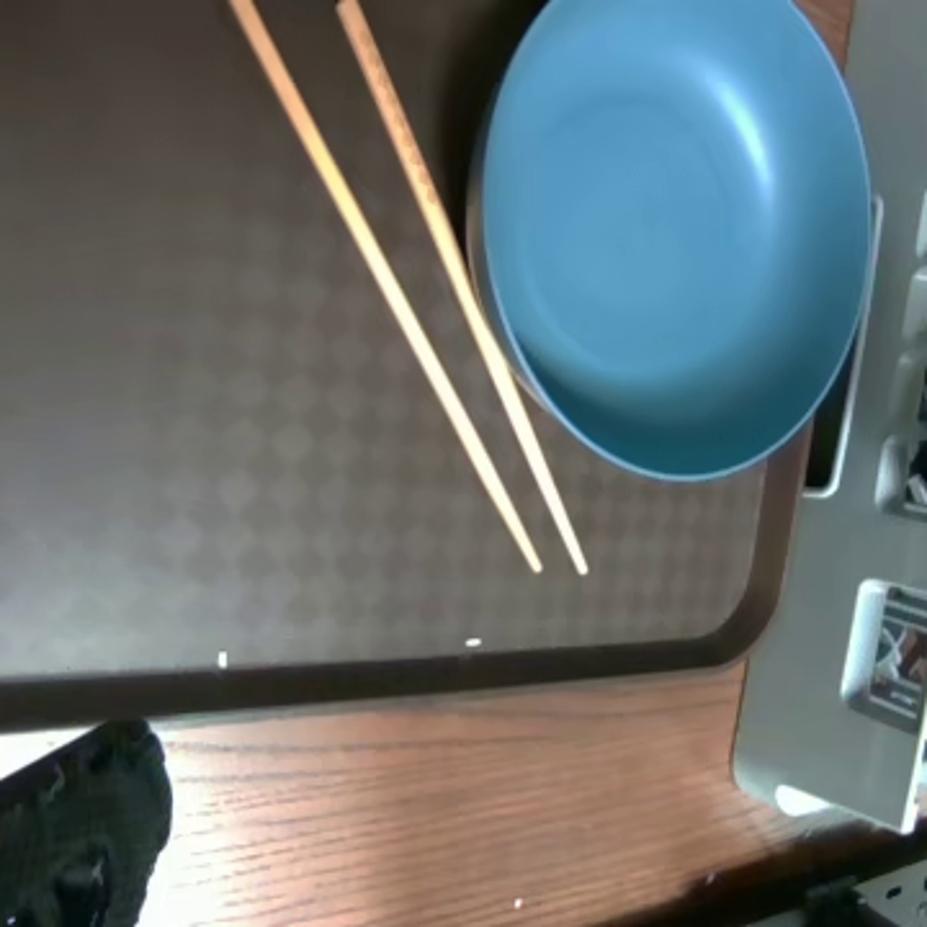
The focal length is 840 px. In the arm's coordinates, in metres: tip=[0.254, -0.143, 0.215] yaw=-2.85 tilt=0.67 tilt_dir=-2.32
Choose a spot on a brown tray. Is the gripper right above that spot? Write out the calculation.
Brown tray: pixel (96, 472)
Spot straight below the gripper: (165, 488)
Error right in the image ~ -0.021 m
Error up in the image ~ 0.007 m
Image right, in the arm's axes = (cos(yaw), sin(yaw)) = (cos(-2.85), sin(-2.85)) = (-0.958, -0.287)
Image up, in the arm's axes = (-sin(yaw), cos(yaw)) = (0.287, -0.958)
Move = error right * image right + error up * image up = -0.021 * (-0.958, -0.287) + 0.007 * (0.287, -0.958) = (0.022, -0.001) m
Goal = tip + move = (0.254, -0.143) + (0.022, -0.001) = (0.276, -0.144) m
Distance to move = sqrt(0.022**2 + (-0.001)**2) = 0.022 m
Lined up (within 0.02 m)? 0.022 >= 0.02, so no
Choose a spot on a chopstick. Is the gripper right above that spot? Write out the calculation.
Chopstick: pixel (400, 299)
Spot straight below the gripper: (165, 488)
Error right in the image ~ 0.084 m
Error up in the image ~ 0.066 m
Image right, in the arm's axes = (cos(yaw), sin(yaw)) = (cos(-2.85), sin(-2.85)) = (-0.958, -0.287)
Image up, in the arm's axes = (-sin(yaw), cos(yaw)) = (0.287, -0.958)
Move = error right * image right + error up * image up = 0.084 * (-0.958, -0.287) + 0.066 * (0.287, -0.958) = (-0.062, -0.087) m
Goal = tip + move = (0.254, -0.143) + (-0.062, -0.087) = (0.192, -0.230) m
Distance to move = sqrt((-0.062)**2 + (-0.087)**2) = 0.107 m
Lined up (within 0.02 m)? 0.107 >= 0.02, so no
